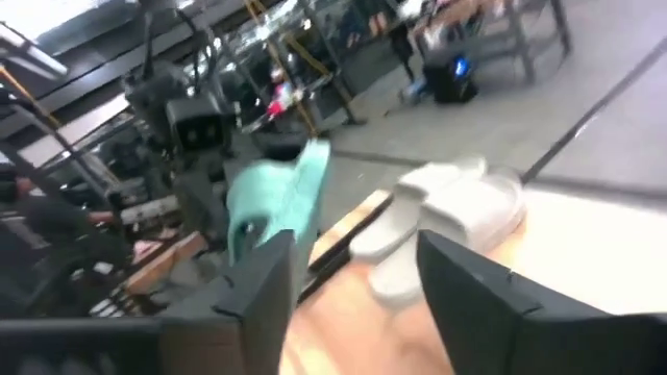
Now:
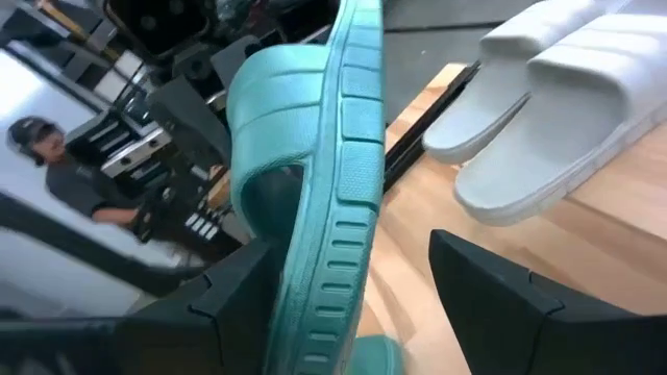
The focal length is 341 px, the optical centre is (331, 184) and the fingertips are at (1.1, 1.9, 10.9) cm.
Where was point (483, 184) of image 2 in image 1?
[386, 280]
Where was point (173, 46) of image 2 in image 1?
[199, 150]
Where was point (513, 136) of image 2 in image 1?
[407, 251]
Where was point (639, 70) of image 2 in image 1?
[473, 221]
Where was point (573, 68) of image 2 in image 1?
[442, 214]
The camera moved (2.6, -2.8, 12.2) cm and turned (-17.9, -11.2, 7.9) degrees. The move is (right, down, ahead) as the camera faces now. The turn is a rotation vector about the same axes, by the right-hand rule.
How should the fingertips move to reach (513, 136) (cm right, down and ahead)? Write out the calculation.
In image 1: (407, 251)
Lens distortion: small
With the camera's turn undone = (407, 251) rotated by (17.9, 11.2, -7.9) degrees = (482, 128)
Shift in x = 482 - 513 = -31 px
Pixels from centre = 482 - 331 = 151 px
Depth = (focal length * move right - pixels from centre * move ahead) / shift = (341 * 2.6 - 151 * 12.2) / (-31) = (886.6 - 1842.2) / (-31) = -955.6 / (-31) = 30.8 cm
Right of the camera = (x - centre x) * depth / focal length = (513 - 331) * 30.8 / 341 = 16.4 cm
Down from the camera = (y - centre y) * depth / focal length = (136 - 184) * 30.8 / 341 = -4.3 cm
From the fingertips = (right, down, depth) - fingertips = (16.4, -4.3, 30.8) - (1.1, 1.9, 10.9) = (15.3, -6.2, 19.9) cm
Between the fingers? no
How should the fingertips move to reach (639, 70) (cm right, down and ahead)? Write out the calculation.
In image 1: (473, 221)
Lens distortion: small
With the camera's turn undone = (473, 221) rotated by (17.9, 11.2, -7.9) degrees = (561, 83)
Shift in x = 561 - 639 = -78 px
Pixels from centre = 561 - 331 = 230 px
Depth = (focal length * move right - pixels from centre * move ahead) / shift = (341 * 2.6 - 230 * 12.2) / (-78) = (886.6 - 2806) / (-78) = -1919.4 / (-78) = 24.6 cm
Right of the camera: about 22.5 cm
Down from the camera: about -8.3 cm
From the fingertips = (right, down, depth) - fingertips = (22.5, -8.3, 24.6) - (1.1, 1.9, 10.9) = (21.4, -10.2, 13.7) cm
Between the fingers? no
